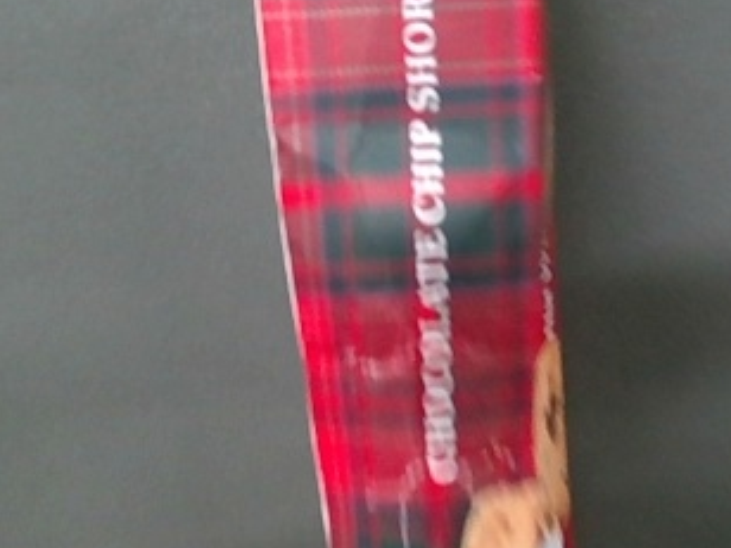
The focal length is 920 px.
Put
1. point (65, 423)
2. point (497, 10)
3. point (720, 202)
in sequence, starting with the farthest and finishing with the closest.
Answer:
point (65, 423) → point (720, 202) → point (497, 10)

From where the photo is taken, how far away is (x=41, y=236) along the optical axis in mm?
231

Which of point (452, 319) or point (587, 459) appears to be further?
point (587, 459)

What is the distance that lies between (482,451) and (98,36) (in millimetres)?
139

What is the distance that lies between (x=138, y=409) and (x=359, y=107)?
126mm

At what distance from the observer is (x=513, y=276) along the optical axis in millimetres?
137

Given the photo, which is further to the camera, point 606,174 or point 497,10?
point 606,174

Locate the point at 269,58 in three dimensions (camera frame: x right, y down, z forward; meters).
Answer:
(-0.014, -0.032, 0.141)

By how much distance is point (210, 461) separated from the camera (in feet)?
0.768

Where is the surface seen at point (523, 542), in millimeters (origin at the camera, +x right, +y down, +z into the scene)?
(25, 42, 142)

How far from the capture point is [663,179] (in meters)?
0.211

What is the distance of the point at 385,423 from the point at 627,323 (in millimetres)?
99

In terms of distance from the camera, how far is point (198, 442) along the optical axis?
0.768 ft

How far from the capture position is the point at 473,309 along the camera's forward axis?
13.7 centimetres

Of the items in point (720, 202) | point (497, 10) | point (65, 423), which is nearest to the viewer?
point (497, 10)

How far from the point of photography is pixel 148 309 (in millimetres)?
230

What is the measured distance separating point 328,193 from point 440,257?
1.9 cm

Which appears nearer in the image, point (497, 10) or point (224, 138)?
point (497, 10)

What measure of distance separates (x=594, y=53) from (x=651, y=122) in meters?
0.021

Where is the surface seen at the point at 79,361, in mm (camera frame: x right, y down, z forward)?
(-69, 22, 235)

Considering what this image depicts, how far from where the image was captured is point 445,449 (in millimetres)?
138

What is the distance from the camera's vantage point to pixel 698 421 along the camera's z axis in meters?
0.219

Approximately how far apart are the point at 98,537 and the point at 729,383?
6.45 inches
